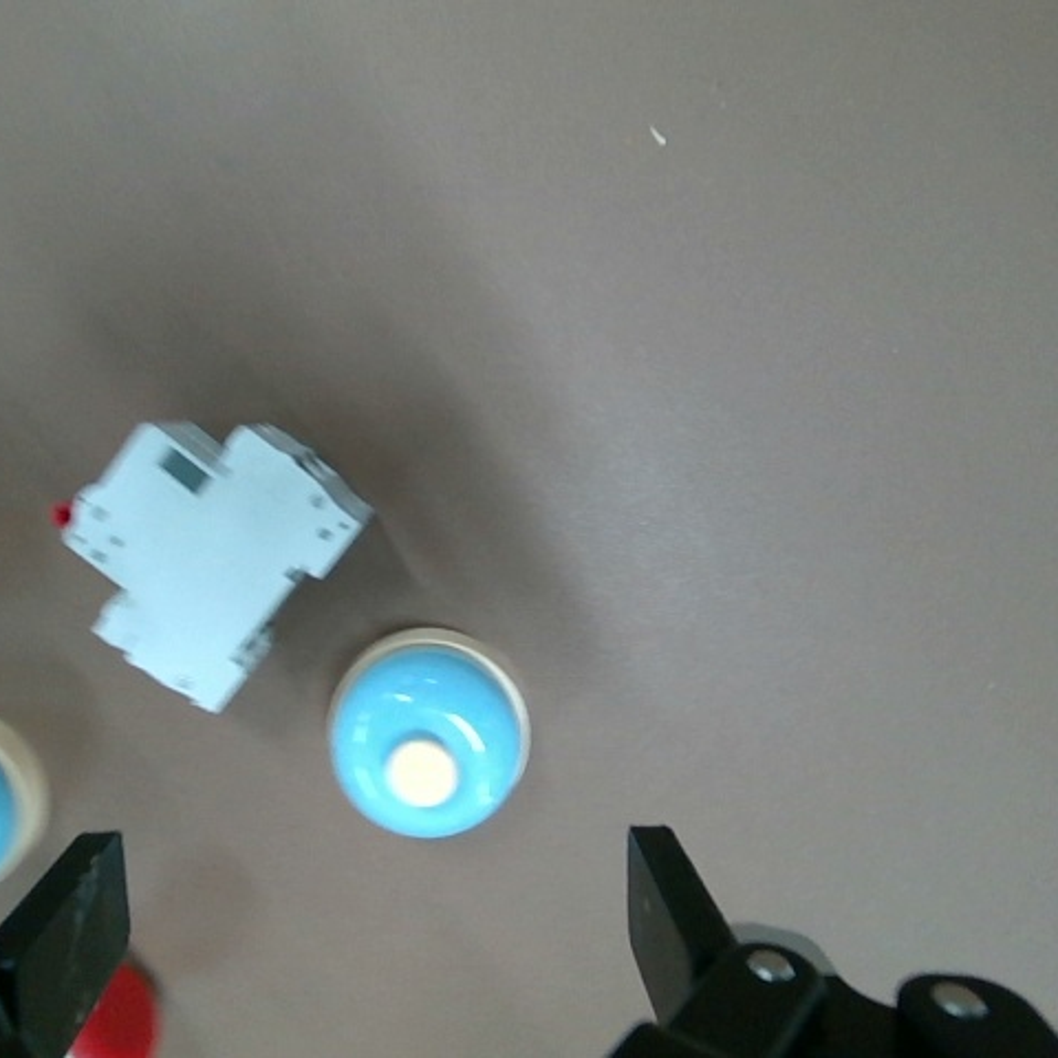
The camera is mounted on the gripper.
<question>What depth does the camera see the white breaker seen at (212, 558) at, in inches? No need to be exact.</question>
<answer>10 in</answer>
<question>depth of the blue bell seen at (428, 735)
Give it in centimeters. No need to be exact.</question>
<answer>25 cm</answer>
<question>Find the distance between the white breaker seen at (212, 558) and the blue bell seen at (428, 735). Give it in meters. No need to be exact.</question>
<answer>0.08 m</answer>
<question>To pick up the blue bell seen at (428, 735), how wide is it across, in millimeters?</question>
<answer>60 mm</answer>
